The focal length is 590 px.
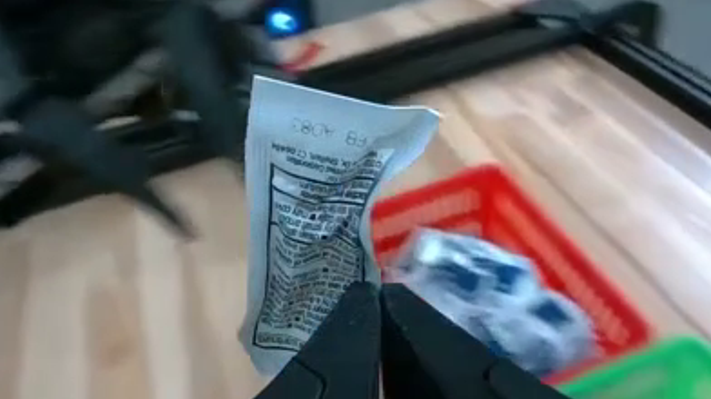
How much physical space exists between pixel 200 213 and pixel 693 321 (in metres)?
0.353

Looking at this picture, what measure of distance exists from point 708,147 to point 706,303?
158mm

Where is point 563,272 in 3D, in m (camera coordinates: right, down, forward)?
(0.117, 0.042, 0.336)

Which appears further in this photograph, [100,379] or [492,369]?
[100,379]

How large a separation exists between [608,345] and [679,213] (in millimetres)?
154

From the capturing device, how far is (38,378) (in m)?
0.373

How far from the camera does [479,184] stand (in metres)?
0.389

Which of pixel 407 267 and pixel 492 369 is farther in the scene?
pixel 407 267

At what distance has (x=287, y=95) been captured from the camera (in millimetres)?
96

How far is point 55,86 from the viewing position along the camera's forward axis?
0.788 ft

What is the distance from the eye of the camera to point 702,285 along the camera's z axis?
0.367m

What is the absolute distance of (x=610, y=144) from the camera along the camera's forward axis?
18.87 inches

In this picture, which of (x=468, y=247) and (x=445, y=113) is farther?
(x=445, y=113)

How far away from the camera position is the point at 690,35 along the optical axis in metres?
2.259

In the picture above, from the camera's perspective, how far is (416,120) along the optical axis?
95mm

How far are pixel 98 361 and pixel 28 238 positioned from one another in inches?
6.45

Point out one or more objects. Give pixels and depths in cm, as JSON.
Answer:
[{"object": "white printed packet", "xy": [323, 200], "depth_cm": 9.7}]

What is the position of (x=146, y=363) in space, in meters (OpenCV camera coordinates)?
(-0.135, 0.106, 0.373)
